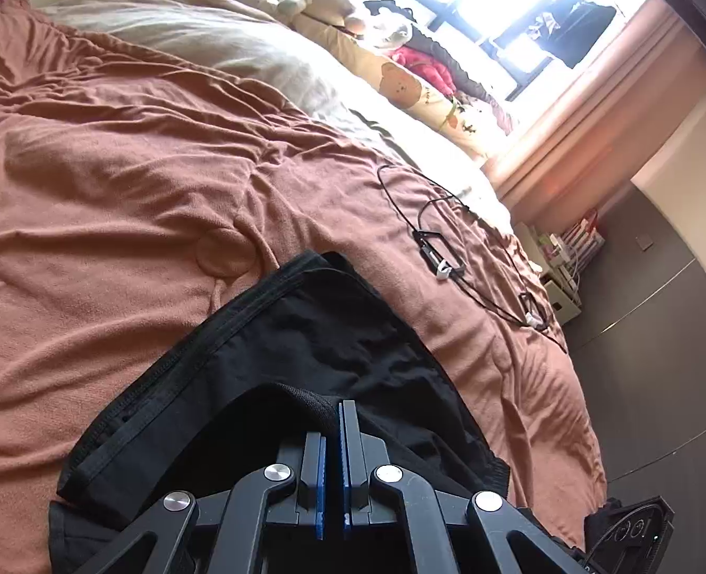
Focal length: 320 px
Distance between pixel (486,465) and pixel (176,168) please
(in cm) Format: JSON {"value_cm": 44.6}
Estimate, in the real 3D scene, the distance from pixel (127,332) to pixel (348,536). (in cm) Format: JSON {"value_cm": 20.9}
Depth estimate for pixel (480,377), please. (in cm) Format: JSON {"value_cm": 37.4}
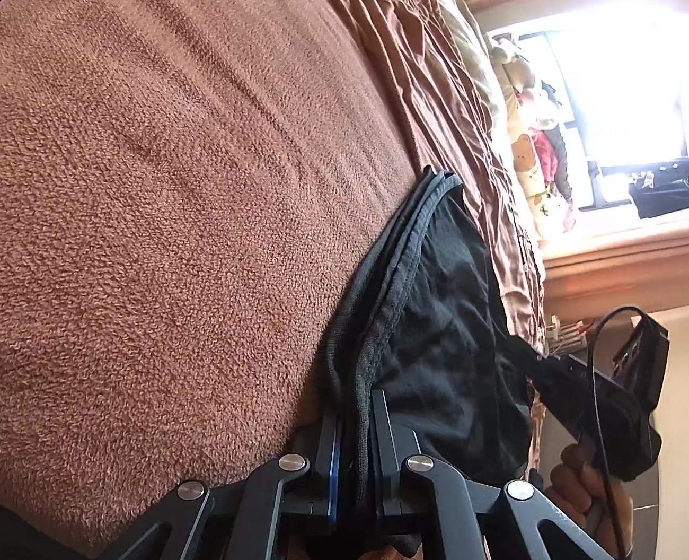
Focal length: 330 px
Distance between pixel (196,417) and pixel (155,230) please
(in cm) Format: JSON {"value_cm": 5.0}
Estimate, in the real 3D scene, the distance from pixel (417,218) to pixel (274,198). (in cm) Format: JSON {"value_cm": 12.2}
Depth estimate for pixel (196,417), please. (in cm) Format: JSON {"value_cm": 7.3}
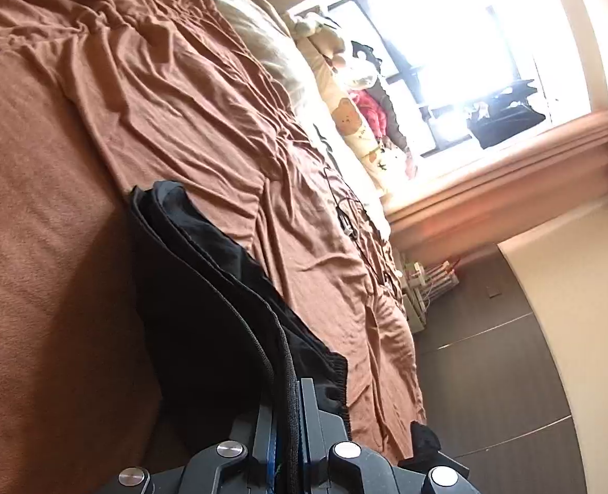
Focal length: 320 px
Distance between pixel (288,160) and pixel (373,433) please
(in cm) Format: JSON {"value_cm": 56.0}
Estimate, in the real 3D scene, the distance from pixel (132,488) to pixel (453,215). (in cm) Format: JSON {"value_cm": 204.4}
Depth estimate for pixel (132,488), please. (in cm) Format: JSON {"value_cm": 4.8}
